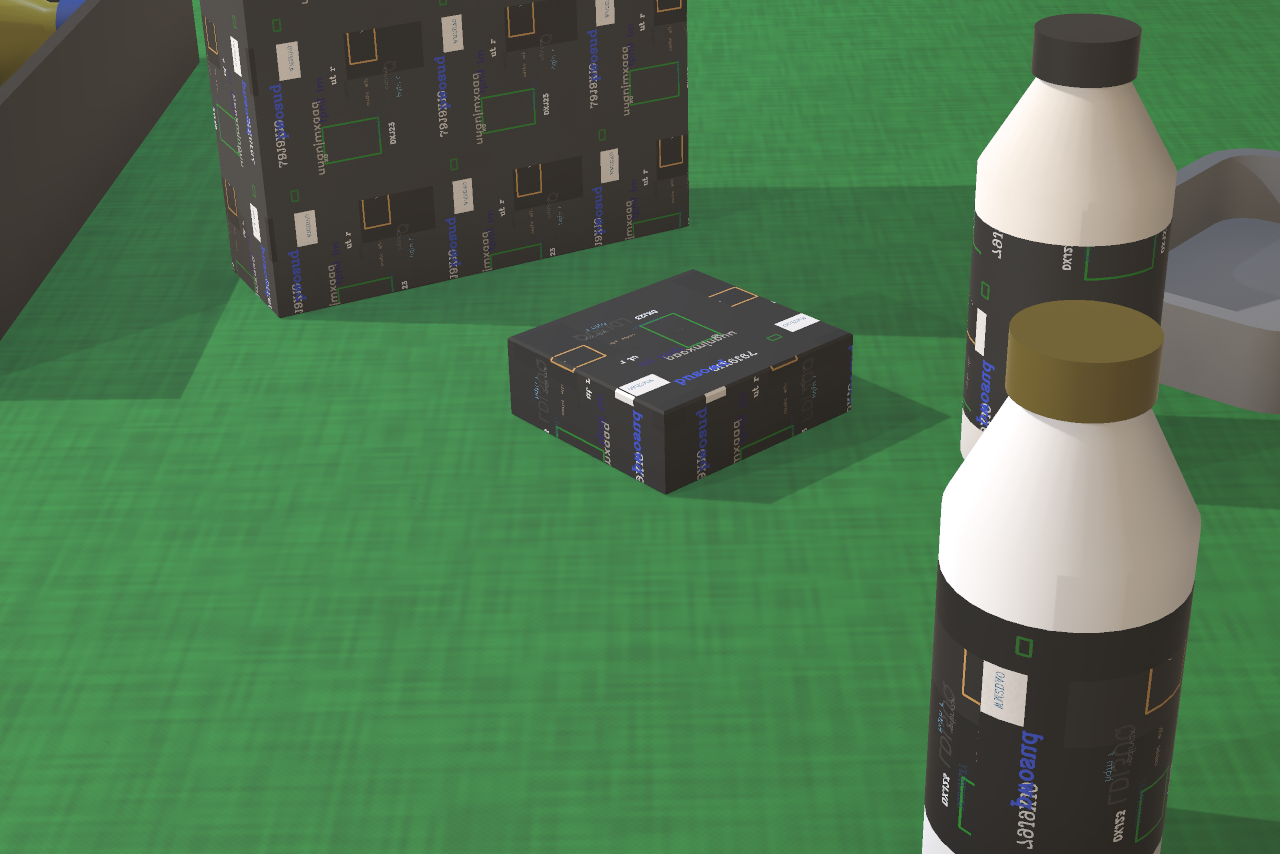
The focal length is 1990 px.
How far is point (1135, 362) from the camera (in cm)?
38.1
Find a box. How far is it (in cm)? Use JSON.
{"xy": [680, 378], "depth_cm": 61.6}
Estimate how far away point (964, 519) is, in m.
0.40
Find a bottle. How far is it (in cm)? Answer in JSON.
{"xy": [1062, 601], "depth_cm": 39.1}
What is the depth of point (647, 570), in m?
0.57
